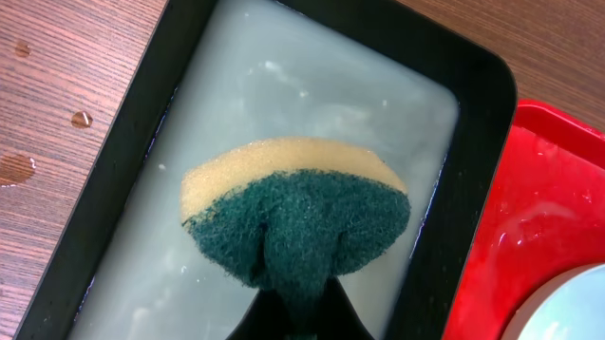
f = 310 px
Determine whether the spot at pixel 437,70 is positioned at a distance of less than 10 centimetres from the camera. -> nope
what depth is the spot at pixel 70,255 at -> Approximately 13.7 centimetres.
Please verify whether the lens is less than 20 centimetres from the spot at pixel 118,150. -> yep
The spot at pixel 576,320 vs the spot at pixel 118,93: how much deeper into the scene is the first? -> About 4.3 centimetres further away.
